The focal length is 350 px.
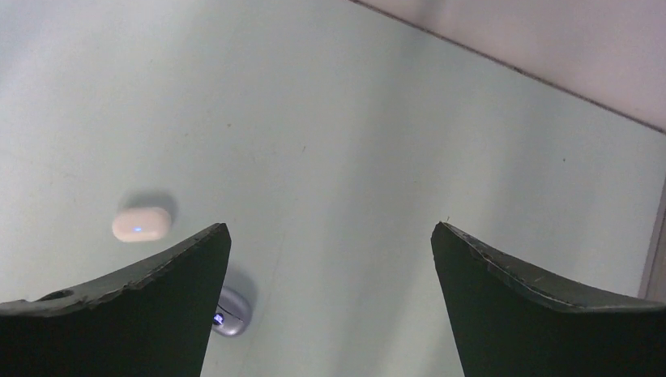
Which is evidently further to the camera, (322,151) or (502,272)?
(322,151)

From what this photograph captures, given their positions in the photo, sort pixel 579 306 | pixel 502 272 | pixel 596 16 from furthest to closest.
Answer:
1. pixel 596 16
2. pixel 502 272
3. pixel 579 306

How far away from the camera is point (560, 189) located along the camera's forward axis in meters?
0.469

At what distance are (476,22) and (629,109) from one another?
25.6 centimetres

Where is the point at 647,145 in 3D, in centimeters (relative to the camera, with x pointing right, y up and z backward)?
(44.6, 6.1, -49.1)

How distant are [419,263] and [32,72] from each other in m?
0.571

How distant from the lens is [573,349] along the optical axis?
0.064 metres

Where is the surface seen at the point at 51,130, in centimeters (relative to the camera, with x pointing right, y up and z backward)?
(-36.6, 7.6, -44.7)

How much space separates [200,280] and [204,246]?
0.011 meters

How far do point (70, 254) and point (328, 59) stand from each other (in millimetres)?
415

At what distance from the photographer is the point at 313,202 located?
17.61 inches

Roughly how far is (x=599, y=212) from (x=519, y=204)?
11.2cm

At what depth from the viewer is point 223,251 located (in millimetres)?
140

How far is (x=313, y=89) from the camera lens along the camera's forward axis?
1.573ft

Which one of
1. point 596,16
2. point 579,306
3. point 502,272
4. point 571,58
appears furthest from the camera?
point 571,58

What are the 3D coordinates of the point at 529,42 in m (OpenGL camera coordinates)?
(0.257, 0.190, -0.453)

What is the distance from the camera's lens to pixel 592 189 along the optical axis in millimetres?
472

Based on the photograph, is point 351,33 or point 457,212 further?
point 351,33

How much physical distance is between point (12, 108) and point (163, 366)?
1.774ft

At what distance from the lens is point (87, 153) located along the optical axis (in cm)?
44.4

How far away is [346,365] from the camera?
40.9 centimetres

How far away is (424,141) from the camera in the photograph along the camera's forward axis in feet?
1.550

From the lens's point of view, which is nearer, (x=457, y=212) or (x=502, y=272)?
(x=502, y=272)
